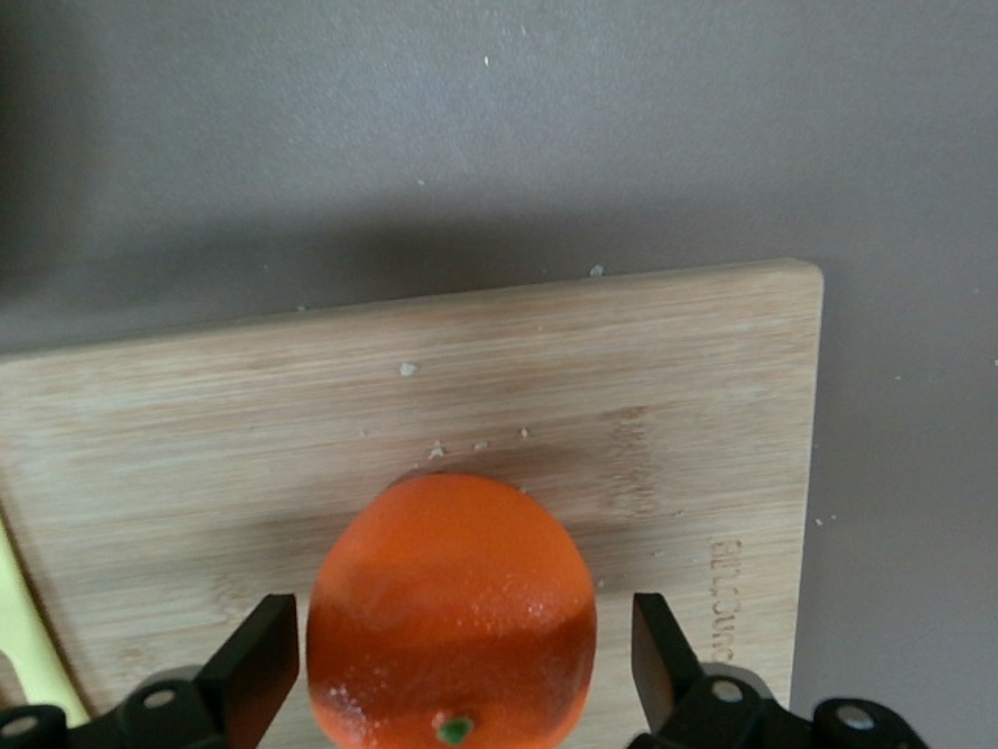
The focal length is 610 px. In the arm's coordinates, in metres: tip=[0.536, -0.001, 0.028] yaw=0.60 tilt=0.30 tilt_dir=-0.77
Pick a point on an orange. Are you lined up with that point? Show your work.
Orange: at (452, 609)
Going straight down, the gripper lands at: (466, 609)
Offset right in the image: about -0.002 m
Offset up in the image: about 0.026 m
Image right, in the arm's axes = (cos(yaw), sin(yaw)) = (cos(0.60), sin(0.60)) = (0.825, 0.565)
Image up, in the arm's axes = (-sin(yaw), cos(yaw)) = (-0.565, 0.825)
Move = offset right * image right + offset up * image up = -0.002 * (0.825, 0.565) + 0.026 * (-0.565, 0.825) = (-0.016, 0.020) m
Goal = tip + move = (0.536, -0.001) + (-0.016, 0.020) = (0.520, 0.019) m
Distance to move = sqrt((-0.016)^2 + 0.020^2) = 0.026 m
Lined up (within 0.02 m)? 0.026 >= 0.02, so no
